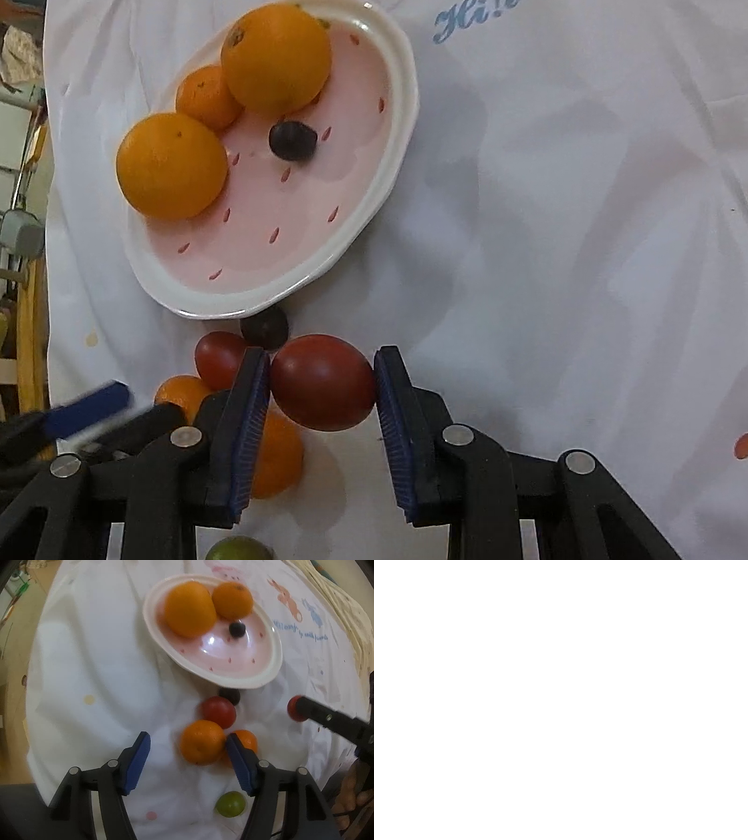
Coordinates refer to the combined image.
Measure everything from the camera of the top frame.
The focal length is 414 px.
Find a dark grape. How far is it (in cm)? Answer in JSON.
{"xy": [292, 140], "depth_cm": 19.7}
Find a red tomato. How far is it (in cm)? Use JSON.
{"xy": [218, 356], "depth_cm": 19.0}
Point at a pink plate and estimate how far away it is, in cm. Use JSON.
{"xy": [379, 186], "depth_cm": 15.8}
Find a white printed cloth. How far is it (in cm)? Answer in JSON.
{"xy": [606, 212], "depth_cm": 11.6}
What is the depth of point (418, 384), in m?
0.150
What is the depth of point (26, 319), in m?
1.192
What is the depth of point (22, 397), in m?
1.160
